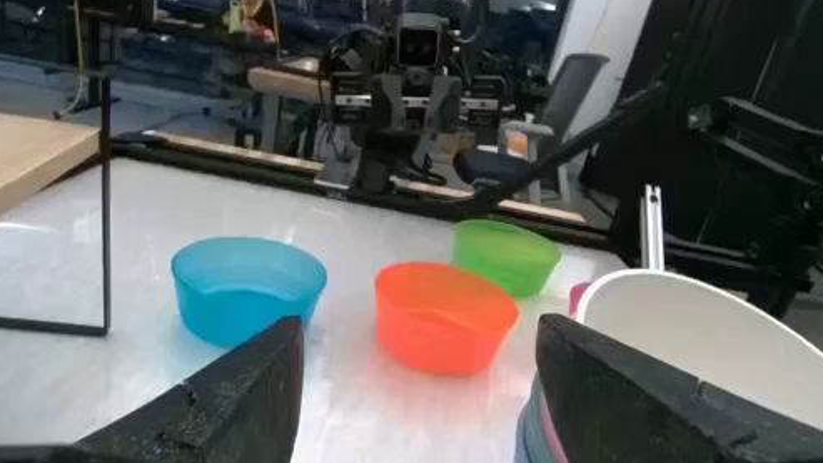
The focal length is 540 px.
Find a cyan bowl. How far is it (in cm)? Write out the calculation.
Pixel: (244, 288)
Endpoints: (176, 300), (326, 274)
Size in the image = √((326 − 176)² + (300 − 274)²) = 152 px
True size ≈ 11.4 cm
Distance from the camera = focal length × true size ÷ size in the image = 540 × 11.4 ÷ 152 = 40.5 cm
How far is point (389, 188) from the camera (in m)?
0.760
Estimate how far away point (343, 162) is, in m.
0.821
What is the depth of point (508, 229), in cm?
62.6
